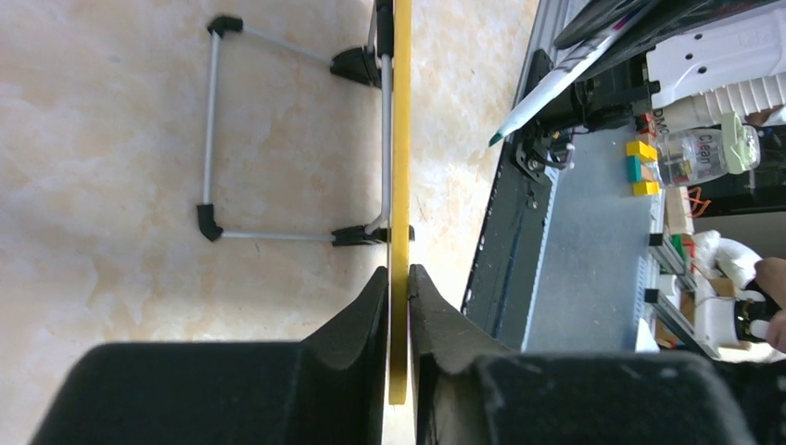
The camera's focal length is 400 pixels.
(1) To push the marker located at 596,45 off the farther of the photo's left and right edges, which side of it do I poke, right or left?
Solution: right
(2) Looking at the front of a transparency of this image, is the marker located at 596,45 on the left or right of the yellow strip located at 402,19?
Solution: right
